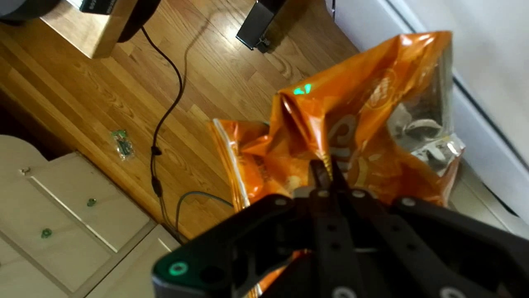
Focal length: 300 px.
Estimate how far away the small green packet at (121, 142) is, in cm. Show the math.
Physical span ≈ 14.0 cm
Edge pixels: (117, 130), (128, 158)
Span in pixels = √((128 - 117)² + (158 - 130)²) = 30 px
Depth = focal length × physical span / span in pixels = 300 × 14.0 / 30 = 140.0 cm
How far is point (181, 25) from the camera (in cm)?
115.5
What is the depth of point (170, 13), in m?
1.148
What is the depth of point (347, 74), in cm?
14.4
